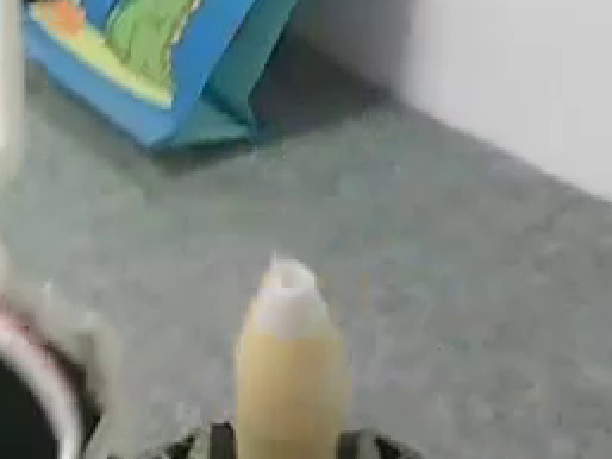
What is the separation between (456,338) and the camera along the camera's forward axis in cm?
46.5

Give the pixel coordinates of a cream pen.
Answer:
[284,369]

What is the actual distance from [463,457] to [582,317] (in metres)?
0.103

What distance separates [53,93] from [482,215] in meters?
0.273

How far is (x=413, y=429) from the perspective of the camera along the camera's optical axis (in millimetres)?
423

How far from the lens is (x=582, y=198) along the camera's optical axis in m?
0.554

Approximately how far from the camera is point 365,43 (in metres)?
0.678

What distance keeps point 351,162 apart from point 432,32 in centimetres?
10.5

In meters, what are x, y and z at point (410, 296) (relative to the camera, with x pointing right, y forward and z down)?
(0.048, 0.489, 0.031)

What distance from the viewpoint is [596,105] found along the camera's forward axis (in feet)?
1.864

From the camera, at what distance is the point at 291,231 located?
20.92 inches

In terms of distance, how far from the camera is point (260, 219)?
542 millimetres

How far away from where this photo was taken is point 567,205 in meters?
0.549

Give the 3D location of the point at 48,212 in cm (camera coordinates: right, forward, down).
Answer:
(-13.0, 54.7, -0.8)

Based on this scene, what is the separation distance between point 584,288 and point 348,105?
0.672ft
